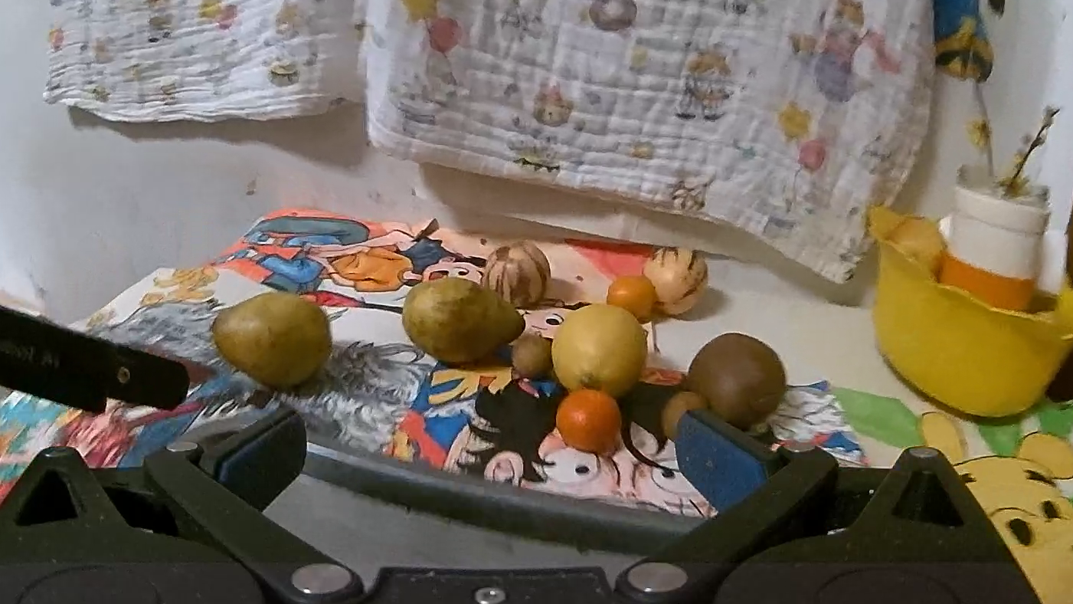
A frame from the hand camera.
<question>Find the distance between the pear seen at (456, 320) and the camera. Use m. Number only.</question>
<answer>0.33</answer>
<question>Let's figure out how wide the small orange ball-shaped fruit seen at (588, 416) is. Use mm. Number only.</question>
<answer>34</answer>
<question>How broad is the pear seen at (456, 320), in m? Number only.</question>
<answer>0.06</answer>
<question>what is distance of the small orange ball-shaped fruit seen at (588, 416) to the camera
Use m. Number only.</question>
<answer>0.28</answer>
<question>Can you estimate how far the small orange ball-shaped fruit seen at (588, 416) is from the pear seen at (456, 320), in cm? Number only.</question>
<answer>10</answer>
